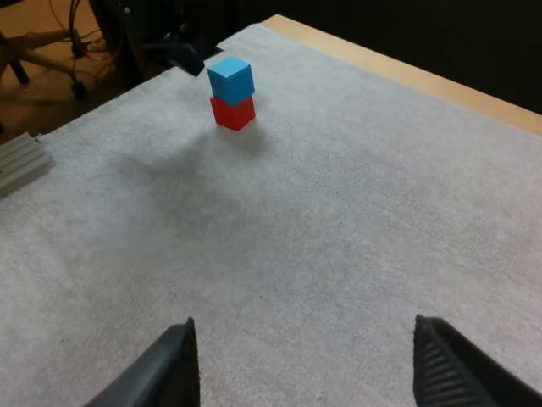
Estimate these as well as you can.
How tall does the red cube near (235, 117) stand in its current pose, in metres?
It's 0.034 m tall.
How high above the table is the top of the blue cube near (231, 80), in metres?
It reaches 0.079 m.
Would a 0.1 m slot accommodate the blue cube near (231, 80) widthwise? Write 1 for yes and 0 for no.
1
